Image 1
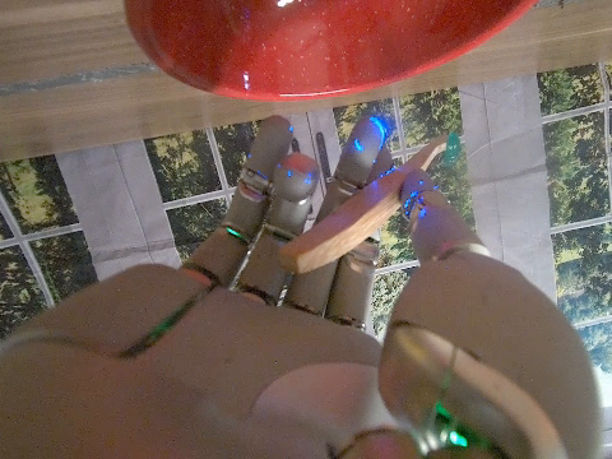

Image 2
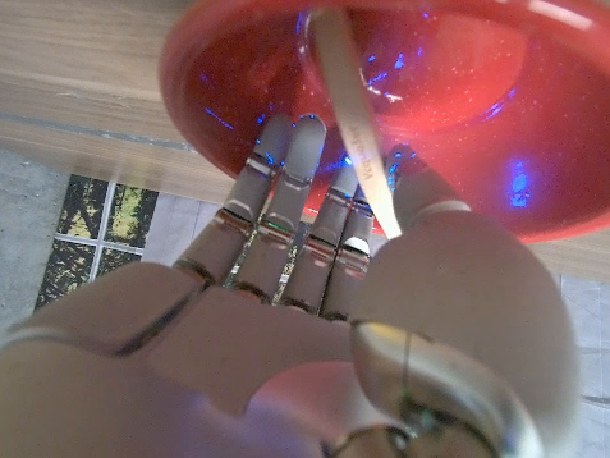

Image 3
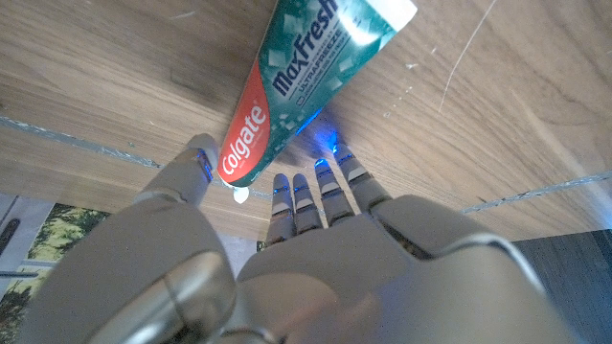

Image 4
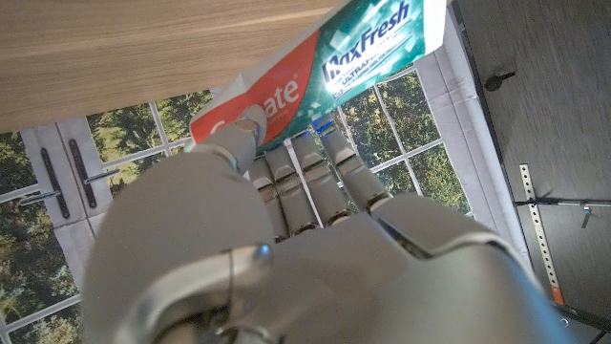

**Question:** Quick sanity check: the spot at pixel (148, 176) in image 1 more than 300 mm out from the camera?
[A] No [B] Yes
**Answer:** B

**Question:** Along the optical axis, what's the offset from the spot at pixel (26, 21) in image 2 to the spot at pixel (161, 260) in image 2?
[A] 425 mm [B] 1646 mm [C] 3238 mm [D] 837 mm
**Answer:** A

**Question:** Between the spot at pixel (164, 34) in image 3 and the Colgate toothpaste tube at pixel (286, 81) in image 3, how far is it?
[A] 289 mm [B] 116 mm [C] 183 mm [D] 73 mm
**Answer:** D

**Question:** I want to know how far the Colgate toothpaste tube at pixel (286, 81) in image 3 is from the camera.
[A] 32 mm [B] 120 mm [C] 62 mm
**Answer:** B

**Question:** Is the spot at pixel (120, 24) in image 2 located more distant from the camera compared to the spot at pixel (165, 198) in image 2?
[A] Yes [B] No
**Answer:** B

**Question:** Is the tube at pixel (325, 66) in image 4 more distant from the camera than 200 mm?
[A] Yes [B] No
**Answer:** B

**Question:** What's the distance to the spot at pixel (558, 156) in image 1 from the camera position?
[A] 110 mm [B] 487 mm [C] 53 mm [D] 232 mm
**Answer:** B

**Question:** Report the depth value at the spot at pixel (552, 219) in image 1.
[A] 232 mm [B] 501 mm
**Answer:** B

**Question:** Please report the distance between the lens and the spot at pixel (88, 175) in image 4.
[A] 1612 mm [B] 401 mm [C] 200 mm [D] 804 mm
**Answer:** B

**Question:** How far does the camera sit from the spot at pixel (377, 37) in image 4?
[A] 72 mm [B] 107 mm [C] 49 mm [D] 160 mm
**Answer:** B

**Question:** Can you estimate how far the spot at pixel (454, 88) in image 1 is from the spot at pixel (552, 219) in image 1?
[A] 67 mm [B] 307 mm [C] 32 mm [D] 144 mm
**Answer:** B

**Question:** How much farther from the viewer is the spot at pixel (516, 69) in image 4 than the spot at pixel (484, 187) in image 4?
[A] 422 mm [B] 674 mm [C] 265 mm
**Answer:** B

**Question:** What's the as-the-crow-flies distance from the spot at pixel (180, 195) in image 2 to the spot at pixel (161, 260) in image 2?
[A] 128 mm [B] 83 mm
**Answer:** A

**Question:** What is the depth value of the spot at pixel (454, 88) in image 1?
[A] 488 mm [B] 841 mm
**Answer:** A

